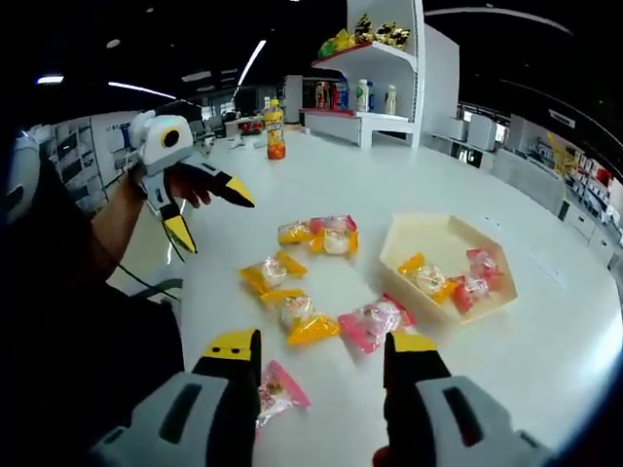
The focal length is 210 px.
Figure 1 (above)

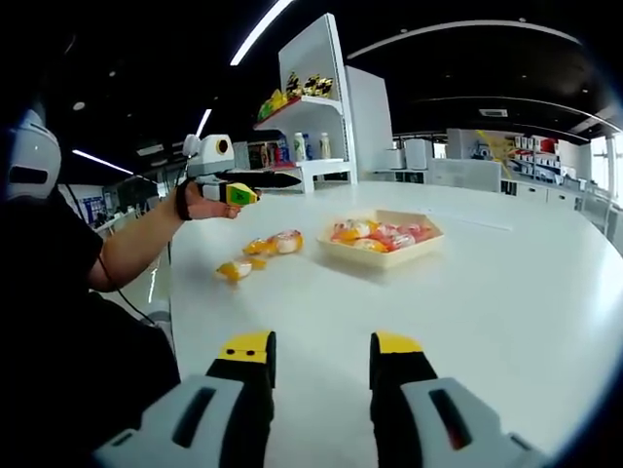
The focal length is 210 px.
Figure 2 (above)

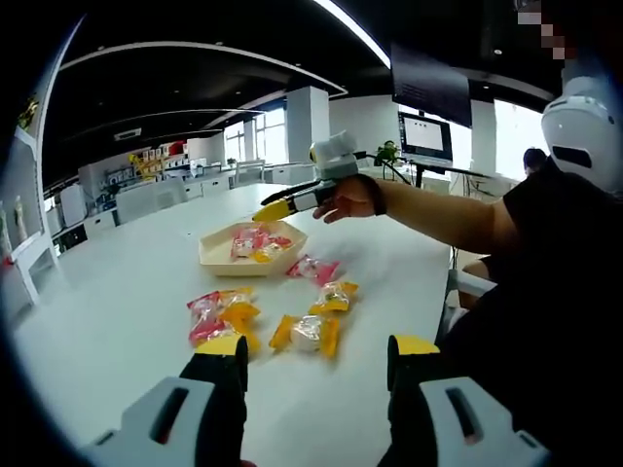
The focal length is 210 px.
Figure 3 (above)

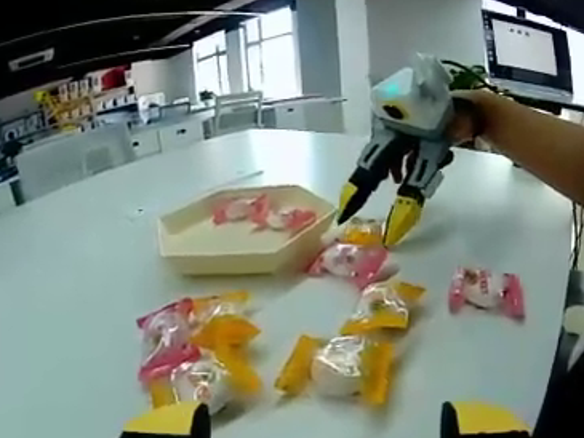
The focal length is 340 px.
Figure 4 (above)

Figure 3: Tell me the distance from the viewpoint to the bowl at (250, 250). 35.8 cm.
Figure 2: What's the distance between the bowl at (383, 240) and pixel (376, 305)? 12.4 cm.
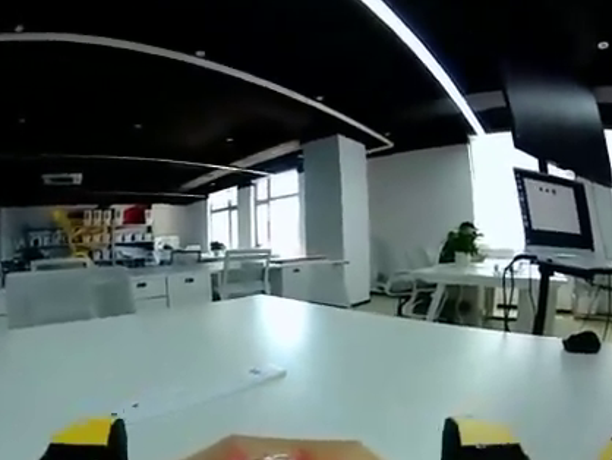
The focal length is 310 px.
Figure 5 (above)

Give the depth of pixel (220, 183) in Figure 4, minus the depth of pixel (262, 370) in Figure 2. 58.6 cm.
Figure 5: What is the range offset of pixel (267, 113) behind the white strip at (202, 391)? 348.5 cm.
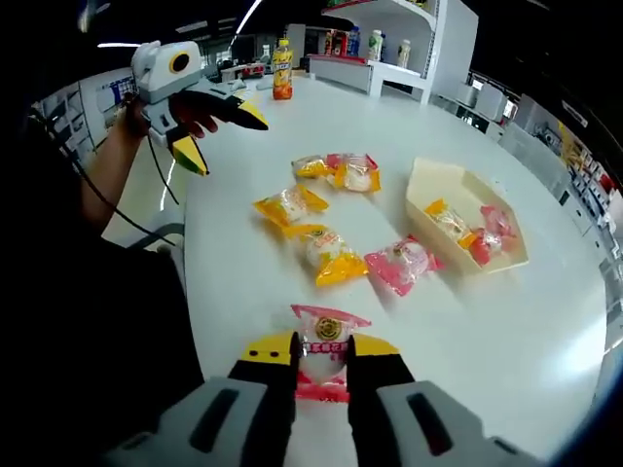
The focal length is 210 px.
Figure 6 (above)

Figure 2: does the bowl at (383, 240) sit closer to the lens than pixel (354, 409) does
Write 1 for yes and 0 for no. 0
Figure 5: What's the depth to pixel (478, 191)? 400.2 cm.
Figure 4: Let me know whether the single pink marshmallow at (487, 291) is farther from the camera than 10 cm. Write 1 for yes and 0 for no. 1
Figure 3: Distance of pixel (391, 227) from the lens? 49.9 cm.
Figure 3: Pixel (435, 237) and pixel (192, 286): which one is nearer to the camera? Pixel (192, 286).
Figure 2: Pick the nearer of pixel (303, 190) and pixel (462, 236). Pixel (462, 236).
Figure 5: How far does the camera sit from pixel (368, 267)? 441.1 cm.
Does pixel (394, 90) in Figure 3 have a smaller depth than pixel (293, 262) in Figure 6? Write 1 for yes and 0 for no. 0
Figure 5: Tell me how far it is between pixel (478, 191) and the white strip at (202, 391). 457.8 cm.
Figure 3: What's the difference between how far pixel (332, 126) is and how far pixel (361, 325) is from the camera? 431.1 cm.
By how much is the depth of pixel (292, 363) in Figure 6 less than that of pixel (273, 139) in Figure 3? 500.1 cm.
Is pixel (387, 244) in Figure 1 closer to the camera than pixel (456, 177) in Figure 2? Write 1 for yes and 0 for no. 1
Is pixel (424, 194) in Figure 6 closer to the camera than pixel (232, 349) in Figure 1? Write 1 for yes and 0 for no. 0
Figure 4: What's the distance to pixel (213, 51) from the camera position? 592.3 cm.
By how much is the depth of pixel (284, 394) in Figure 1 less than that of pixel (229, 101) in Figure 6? 7.7 cm.
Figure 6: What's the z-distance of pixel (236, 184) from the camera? 25.3 cm.
